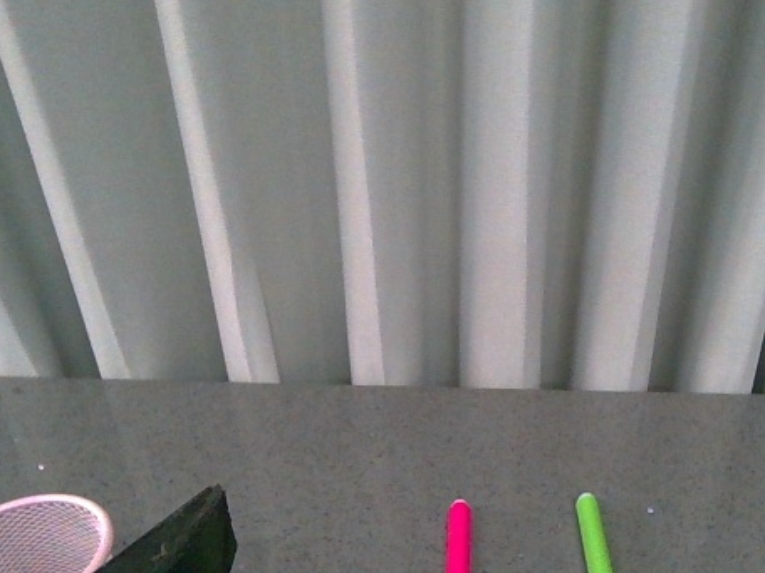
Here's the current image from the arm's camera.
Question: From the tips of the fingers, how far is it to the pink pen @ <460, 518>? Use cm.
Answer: 38.0 cm

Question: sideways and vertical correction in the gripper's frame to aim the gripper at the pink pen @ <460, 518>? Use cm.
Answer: right 0.5 cm and down 26.3 cm

